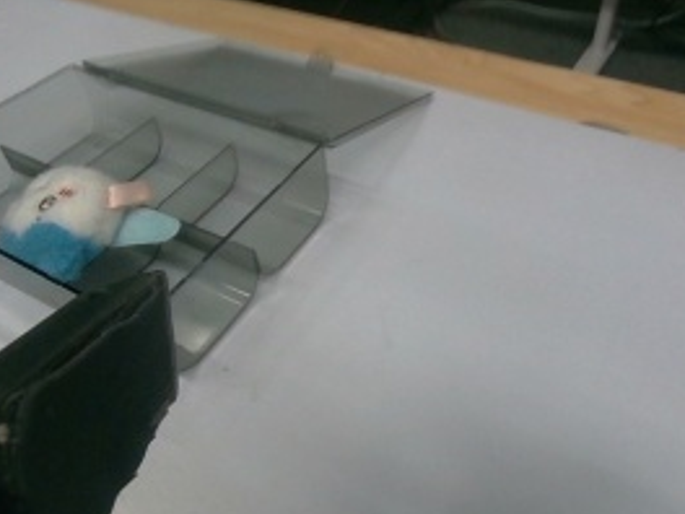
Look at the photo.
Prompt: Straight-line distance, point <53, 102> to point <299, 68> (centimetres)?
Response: 16.2

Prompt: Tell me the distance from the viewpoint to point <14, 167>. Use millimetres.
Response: 337

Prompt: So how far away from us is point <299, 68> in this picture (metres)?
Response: 0.415

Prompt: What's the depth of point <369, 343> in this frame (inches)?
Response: 9.7

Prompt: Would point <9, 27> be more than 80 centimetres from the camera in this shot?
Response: No.

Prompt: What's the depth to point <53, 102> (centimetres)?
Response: 34.5

